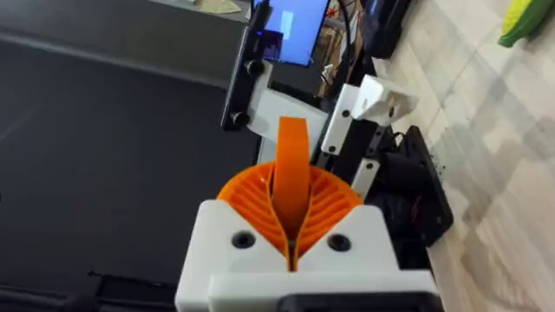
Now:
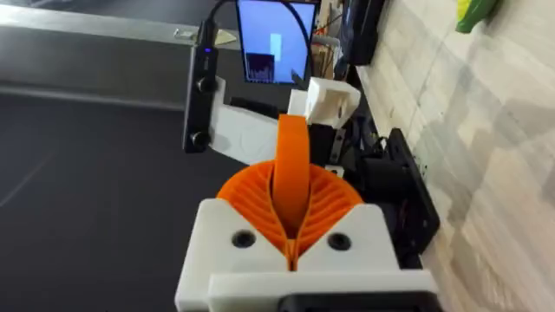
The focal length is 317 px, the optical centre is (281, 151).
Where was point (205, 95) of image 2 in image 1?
[250, 77]
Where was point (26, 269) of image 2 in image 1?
[12, 223]
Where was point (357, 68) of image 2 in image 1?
[374, 59]
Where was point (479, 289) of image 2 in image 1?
[488, 283]
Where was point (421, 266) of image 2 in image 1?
[426, 261]
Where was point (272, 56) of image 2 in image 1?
[281, 34]
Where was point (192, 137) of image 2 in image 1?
[233, 116]
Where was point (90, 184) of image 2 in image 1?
[81, 144]
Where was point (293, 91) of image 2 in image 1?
[346, 85]
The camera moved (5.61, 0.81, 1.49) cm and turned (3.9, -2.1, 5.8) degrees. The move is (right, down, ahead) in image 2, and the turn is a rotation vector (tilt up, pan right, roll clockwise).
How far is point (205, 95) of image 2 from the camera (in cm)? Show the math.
Same point in image 1: (250, 77)
Lens distortion: small
Corrected for the turn = (250, 77) rotated by (-3.9, 2.1, -5.8) degrees = (256, 102)
Disparity in x = 256 − 205 = 51 px
Pixels from centre = 256 − 281 = -25 px
Depth = (focal length × move right − pixels from centre × move ahead) ÷ disparity = (317 × 5.61 − (-25) × 1.49) ÷ 51 = (1778.37 − (-37.25)) ÷ 51 = 1815.62 ÷ 51 = 35.6 cm
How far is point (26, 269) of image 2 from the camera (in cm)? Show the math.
Same point in image 1: (12, 223)
Lens distortion: small
Corrected for the turn = (12, 223) rotated by (-3.9, 2.1, -5.8) degrees = (36, 270)
Disparity in x = 36 − 26 = 10 px
Pixels from centre = 36 − 281 = -245 px
Depth = (focal length × move right − pixels from centre × move ahead) ÷ disparity = (317 × 5.61 − (-245) × 1.49) ÷ 10 = (1778.37 − (-365.05)) ÷ 10 = 2143.42 ÷ 10 = 214.3 cm
